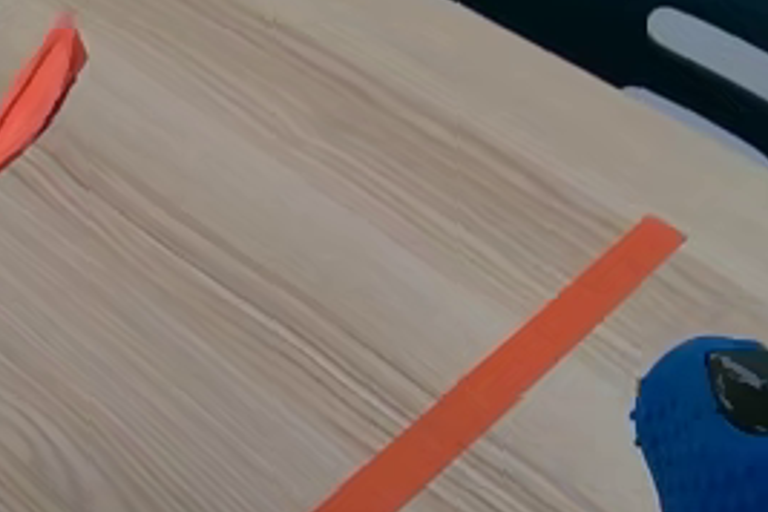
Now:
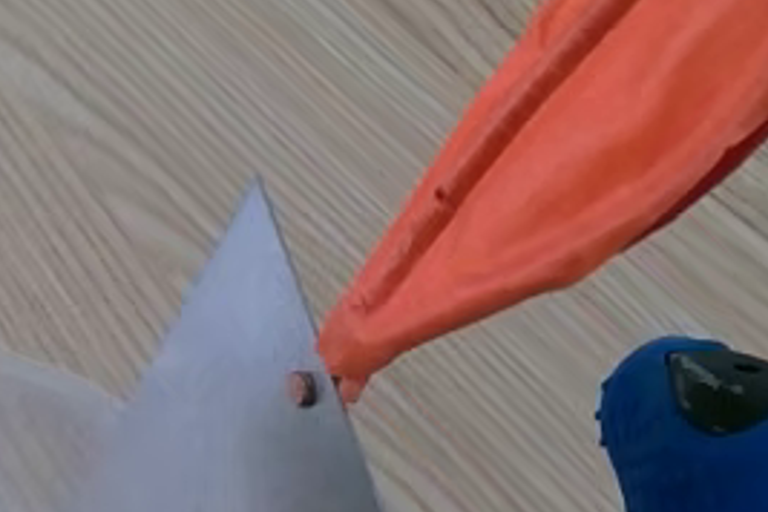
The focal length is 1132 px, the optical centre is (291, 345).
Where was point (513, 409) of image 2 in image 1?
[77, 367]
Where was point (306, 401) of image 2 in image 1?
out of view
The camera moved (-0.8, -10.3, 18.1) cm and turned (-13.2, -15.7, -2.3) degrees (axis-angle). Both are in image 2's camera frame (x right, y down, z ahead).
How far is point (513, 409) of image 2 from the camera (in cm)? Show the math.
Match in image 1: (77, 367)
Lens distortion: small
With the camera's turn undone = (77, 367) rotated by (13.2, 15.7, 2.3) degrees = (395, 100)
Disparity in y = 100 − 409 = -309 px
Pixels from centre = 100 − 345 = -245 px
Depth = (focal length × move down − pixels from centre × move ahead) ÷ disparity = (1132 × (-10.3) − (-245) × 18.1) ÷ (-309) = (-11659.6 − (-4434.5)) ÷ (-309) = -7225.1 ÷ (-309) = 23.4 cm
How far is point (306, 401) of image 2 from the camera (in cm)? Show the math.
Match in image 1: out of view, so can't triangulate
Depth by eye ≈ 10.3 cm
